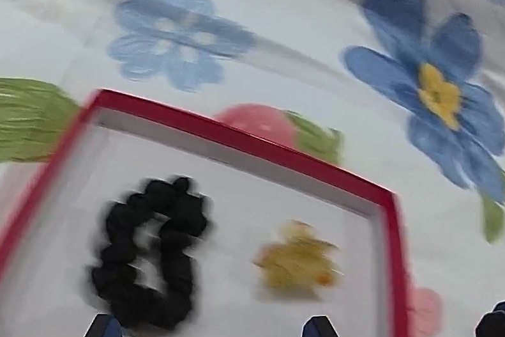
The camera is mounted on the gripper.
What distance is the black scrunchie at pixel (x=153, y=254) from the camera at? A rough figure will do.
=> 8 in
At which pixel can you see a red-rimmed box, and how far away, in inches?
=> (x=394, y=264), 9 in
